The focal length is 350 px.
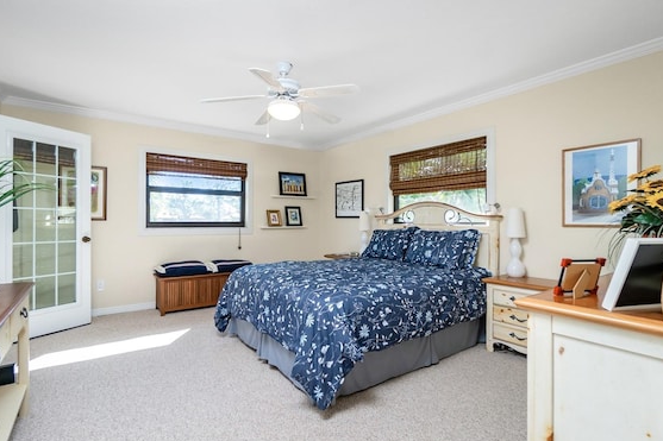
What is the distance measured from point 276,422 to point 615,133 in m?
3.27

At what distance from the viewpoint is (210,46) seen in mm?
2592

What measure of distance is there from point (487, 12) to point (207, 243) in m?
4.32

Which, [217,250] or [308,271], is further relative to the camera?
[217,250]

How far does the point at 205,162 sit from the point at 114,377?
3.09m

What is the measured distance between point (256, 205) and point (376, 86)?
9.36 ft

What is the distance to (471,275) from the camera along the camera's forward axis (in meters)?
3.19

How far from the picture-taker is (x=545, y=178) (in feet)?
10.3

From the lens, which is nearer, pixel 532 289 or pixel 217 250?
pixel 532 289

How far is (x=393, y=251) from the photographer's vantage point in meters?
4.08

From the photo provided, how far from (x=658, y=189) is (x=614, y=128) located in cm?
159

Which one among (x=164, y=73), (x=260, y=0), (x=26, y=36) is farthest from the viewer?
(x=164, y=73)

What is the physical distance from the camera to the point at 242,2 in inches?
81.5

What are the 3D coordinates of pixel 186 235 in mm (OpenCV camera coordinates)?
(-2022, 213, 4849)

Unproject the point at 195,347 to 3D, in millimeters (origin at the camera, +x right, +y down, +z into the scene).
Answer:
(-1242, 1165, 3203)

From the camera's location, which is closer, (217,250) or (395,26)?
(395,26)

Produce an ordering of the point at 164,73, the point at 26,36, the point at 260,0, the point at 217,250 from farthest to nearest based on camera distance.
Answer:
the point at 217,250 → the point at 164,73 → the point at 26,36 → the point at 260,0

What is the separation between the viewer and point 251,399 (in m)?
2.30

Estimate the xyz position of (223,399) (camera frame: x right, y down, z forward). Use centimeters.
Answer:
(-71, 117, 229)

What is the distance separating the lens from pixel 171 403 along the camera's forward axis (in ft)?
7.37

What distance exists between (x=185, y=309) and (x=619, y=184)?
15.5 ft

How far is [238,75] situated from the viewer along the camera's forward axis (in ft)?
10.1

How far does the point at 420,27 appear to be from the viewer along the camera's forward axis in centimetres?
233
